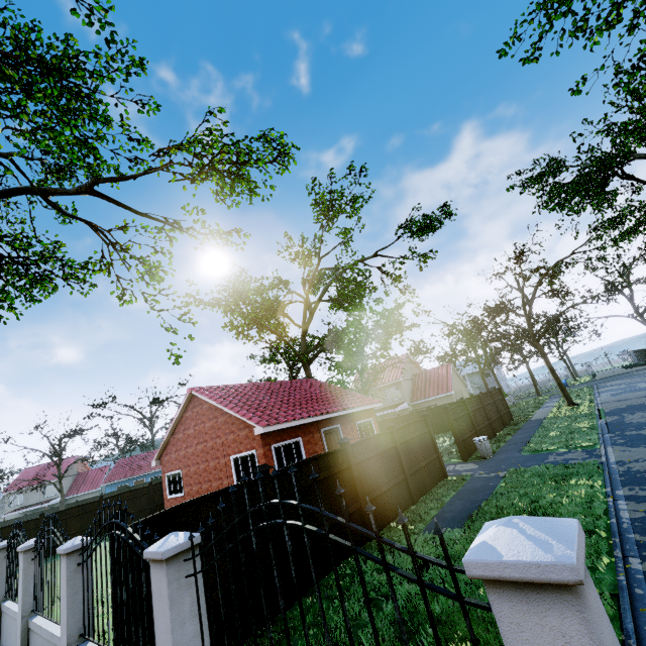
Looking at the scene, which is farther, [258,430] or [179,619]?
[258,430]

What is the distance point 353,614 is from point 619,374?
55490 millimetres

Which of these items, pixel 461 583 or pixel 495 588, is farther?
pixel 461 583

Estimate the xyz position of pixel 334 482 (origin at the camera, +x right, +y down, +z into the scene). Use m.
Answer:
(0.30, 4.10, 8.28)

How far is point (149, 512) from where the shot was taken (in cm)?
2459

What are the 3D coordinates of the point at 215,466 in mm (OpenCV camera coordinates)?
(-5554, 7431, 16688)

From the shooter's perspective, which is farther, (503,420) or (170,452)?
(503,420)

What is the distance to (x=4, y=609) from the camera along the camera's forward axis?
7.89 meters

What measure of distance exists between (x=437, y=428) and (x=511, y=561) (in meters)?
29.1

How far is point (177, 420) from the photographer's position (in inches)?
757

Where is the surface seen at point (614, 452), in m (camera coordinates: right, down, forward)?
(9.95, 4.43, 11.03)

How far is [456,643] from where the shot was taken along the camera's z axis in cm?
431

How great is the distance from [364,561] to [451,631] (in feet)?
10.1

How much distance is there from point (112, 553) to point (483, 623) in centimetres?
530

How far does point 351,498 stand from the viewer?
28.0 feet

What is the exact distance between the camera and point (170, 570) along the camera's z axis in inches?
123

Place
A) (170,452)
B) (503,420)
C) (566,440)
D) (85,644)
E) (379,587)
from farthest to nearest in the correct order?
(503,420) → (170,452) → (566,440) → (379,587) → (85,644)

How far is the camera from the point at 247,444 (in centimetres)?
1522

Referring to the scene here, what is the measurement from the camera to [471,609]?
479 centimetres

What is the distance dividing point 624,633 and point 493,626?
145cm

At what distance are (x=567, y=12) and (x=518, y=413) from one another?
27.9 metres

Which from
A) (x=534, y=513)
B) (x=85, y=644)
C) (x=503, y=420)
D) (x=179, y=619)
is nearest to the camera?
(x=179, y=619)

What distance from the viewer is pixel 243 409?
16.1m
